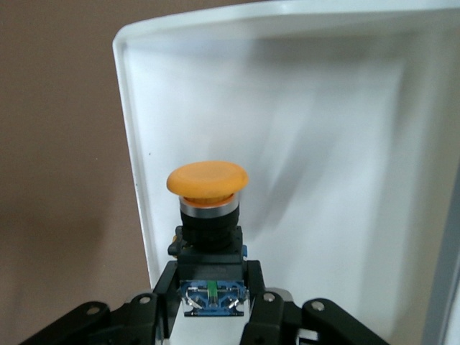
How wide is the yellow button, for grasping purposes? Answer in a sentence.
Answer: The estimated width of the yellow button is 3.8 cm.
